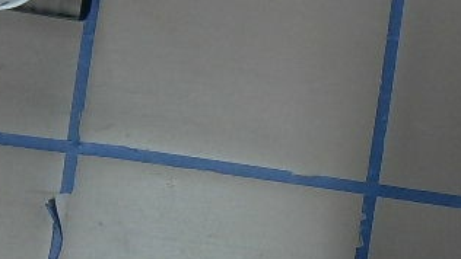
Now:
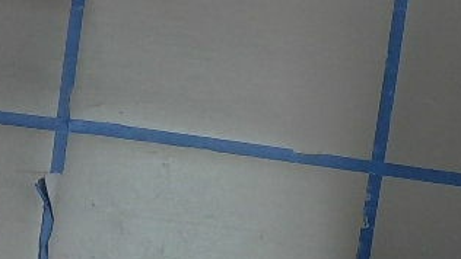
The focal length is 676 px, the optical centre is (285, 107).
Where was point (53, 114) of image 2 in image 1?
[63, 137]
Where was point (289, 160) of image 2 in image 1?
[288, 182]
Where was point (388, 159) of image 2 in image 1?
[383, 181]
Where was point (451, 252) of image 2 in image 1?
out of view
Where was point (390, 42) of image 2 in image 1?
[384, 70]
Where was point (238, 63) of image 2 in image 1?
[240, 89]
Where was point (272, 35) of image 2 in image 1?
[272, 63]
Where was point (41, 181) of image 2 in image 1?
[51, 201]
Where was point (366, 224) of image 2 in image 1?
[362, 243]
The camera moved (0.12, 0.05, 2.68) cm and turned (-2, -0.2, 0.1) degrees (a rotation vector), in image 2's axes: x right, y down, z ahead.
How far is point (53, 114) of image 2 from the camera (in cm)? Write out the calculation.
Match in image 1: (63, 137)
Lens distortion: small
Corrected for the turn = (63, 137) rotated by (2, 0.2, -0.1) degrees = (66, 114)
Disparity in x = 66 - 53 = 13 px
Pixels from centre = 66 - 285 = -219 px
Depth = (focal length * move right - pixels from centre * move ahead) / disparity = (676 * 0.12 - (-219) * 2.68) / 13 = (81.12 - (-586.92)) / 13 = 668.04 / 13 = 51.4 cm
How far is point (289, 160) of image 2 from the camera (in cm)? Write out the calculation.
Match in image 1: (288, 182)
Lens distortion: small
Corrected for the turn = (288, 182) rotated by (2, 0.2, -0.1) degrees = (290, 158)
Disparity in y = 158 - 160 = -2 px, too small to triangulate
Depth by eye ~ 50.9 cm
